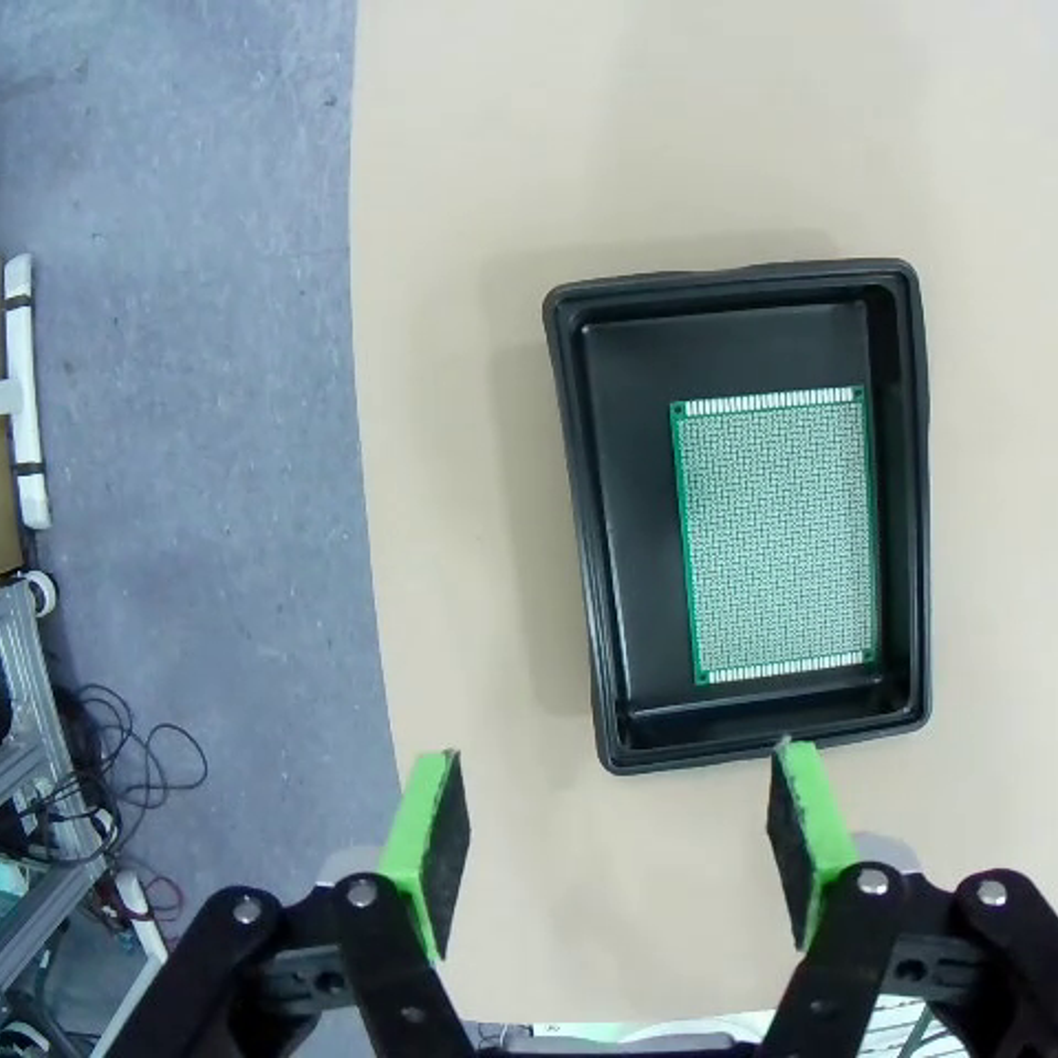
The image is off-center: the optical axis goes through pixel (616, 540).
Along the camera axes (x right, y down, z forward), how far is the BCB from the camera in each direction? Give signed values in centimeters. -> [6.3, 0.0, 31.9]
